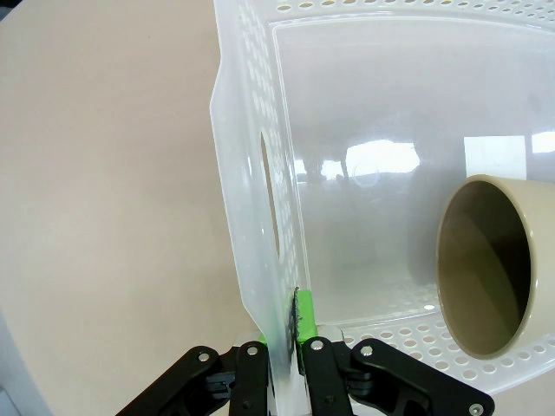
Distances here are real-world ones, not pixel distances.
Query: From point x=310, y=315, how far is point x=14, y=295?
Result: 379 millimetres
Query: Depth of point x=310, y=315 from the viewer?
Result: 121 millimetres
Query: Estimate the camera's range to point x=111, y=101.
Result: 206 millimetres
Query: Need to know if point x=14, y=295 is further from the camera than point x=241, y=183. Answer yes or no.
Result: Yes
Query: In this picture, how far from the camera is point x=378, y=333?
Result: 191 millimetres
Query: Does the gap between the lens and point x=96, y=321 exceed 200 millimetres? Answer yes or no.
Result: Yes
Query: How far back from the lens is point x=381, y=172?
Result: 180 millimetres
